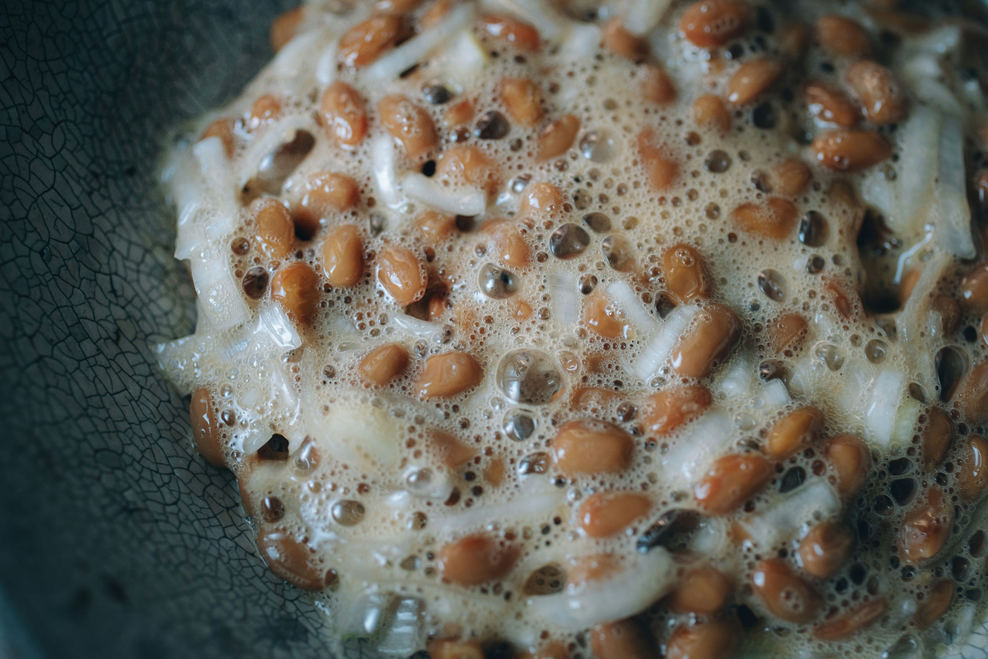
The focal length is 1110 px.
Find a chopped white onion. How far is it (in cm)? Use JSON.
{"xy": [611, 595], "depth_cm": 14.7}
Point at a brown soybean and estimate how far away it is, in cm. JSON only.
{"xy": [475, 560], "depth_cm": 15.0}
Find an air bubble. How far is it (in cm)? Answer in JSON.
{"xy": [529, 376], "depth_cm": 16.2}
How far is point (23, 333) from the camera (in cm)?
15.2
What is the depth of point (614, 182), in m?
0.171
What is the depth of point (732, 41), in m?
0.181
